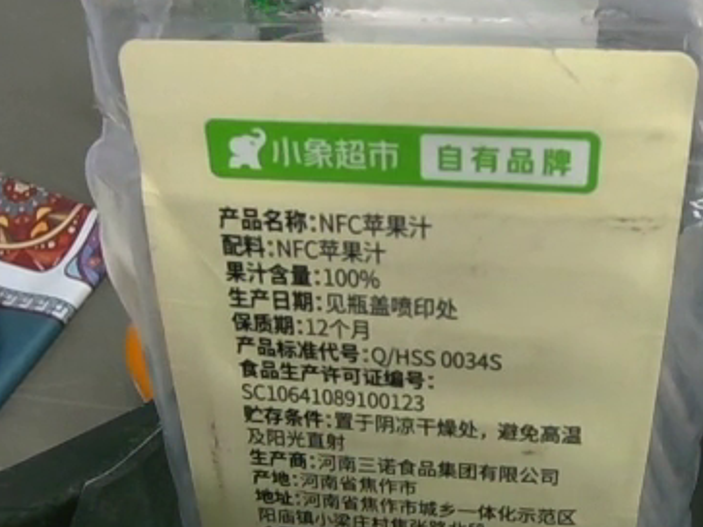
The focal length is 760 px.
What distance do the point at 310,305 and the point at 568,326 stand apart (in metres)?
0.024

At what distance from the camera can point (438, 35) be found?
2.53 inches

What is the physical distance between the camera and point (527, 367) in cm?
7.2

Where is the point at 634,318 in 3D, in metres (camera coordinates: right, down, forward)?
(0.026, 0.005, 0.068)

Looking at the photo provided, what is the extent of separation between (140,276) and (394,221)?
0.027 m

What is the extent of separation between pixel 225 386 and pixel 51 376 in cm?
45.7

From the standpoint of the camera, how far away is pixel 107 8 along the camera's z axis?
0.072 meters

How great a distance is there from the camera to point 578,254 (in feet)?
0.216

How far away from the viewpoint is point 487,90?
0.205 ft

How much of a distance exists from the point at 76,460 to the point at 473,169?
2.46 inches

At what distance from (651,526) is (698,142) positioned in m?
0.044

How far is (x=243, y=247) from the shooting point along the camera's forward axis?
73 mm

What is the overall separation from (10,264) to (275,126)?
52.5cm

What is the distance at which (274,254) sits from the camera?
0.072m

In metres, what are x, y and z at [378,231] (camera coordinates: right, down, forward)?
(0.003, -0.003, 0.069)

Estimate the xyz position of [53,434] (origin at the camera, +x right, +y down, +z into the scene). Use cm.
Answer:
(-17.5, 10.2, 47.7)

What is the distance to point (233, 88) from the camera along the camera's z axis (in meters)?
0.067

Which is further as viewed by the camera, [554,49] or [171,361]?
[171,361]

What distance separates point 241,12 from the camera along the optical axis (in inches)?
2.66
